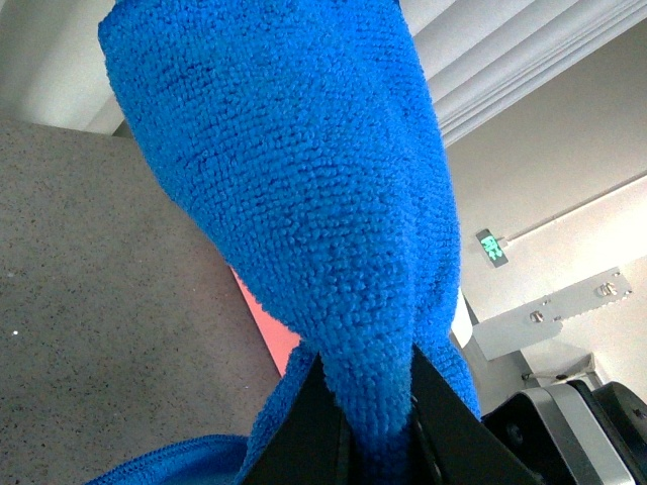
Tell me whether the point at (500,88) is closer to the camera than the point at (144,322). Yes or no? no
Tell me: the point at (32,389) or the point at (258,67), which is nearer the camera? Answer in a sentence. The point at (258,67) is closest.
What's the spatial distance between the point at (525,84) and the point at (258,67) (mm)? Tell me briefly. Estimated: 956mm.
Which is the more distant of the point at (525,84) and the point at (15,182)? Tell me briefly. The point at (525,84), I'd say.
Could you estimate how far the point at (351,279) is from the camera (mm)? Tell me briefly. Close to 71mm.
